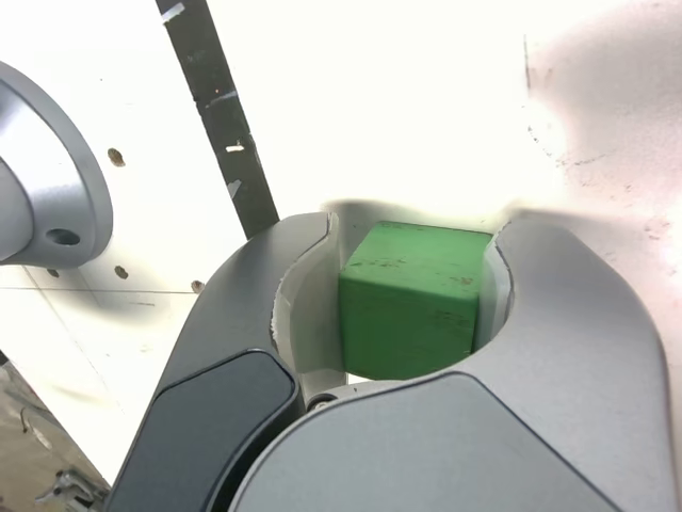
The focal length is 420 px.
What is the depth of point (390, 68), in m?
0.124
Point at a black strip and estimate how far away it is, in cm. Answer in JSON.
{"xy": [190, 29], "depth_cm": 13.9}
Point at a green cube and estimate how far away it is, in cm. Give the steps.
Location: (410, 280)
Edge pixels: (339, 295), (475, 311)
Span in pixels = sqrt((475 - 339)^2 + (311 - 295)^2) = 137 px
Physical span: about 3.7 cm
Depth = focal length * physical span / span in pixels = 420 * 3.7 / 137 = 11.3 cm
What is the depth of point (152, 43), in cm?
14.6
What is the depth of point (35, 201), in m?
0.183
